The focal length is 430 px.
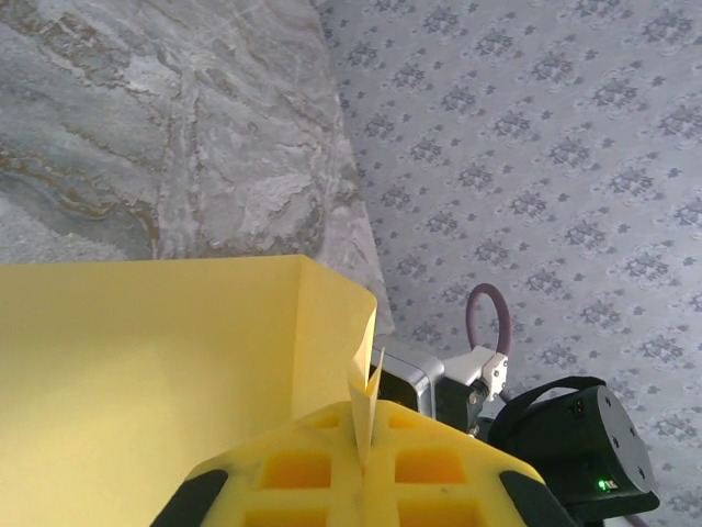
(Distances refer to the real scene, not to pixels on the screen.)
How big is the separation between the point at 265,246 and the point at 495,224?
361 millimetres

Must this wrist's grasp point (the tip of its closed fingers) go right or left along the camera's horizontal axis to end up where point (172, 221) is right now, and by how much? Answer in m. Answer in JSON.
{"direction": "left", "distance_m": 0.146}

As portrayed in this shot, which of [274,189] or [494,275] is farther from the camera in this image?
[494,275]

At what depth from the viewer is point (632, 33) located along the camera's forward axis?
527 mm

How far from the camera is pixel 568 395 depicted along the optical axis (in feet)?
0.783

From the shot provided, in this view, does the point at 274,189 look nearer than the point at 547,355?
Yes

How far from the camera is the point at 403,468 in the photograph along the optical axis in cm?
6.9

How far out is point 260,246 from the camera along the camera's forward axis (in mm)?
428

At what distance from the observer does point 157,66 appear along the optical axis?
0.350m

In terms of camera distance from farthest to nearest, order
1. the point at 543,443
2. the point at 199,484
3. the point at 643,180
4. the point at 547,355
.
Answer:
the point at 547,355 > the point at 643,180 > the point at 543,443 > the point at 199,484

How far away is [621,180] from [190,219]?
530mm

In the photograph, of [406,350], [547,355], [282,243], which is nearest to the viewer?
[406,350]

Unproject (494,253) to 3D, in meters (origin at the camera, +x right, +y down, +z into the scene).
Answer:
(0.206, -0.017, 0.644)

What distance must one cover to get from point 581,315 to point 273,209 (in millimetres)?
447

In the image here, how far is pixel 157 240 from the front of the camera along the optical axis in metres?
0.322

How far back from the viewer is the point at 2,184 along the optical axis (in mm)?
238

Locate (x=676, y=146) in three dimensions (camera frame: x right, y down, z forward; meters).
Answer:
(0.396, -0.146, 0.527)

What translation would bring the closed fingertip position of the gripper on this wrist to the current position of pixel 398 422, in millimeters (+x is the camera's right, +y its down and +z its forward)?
(6, -6, -14)

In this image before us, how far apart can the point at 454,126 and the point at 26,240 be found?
552 mm

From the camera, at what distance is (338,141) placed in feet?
2.053

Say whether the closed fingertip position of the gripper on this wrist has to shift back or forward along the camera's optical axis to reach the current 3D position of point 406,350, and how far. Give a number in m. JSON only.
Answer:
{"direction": "forward", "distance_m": 0.110}

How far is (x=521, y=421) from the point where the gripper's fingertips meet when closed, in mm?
190

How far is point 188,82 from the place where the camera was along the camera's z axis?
1.242 feet

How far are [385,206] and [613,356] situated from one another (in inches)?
15.59

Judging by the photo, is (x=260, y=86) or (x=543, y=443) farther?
(x=260, y=86)

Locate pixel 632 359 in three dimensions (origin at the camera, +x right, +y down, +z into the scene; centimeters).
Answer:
(37.5, 12.9, 57.9)

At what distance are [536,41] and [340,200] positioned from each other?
0.340 m
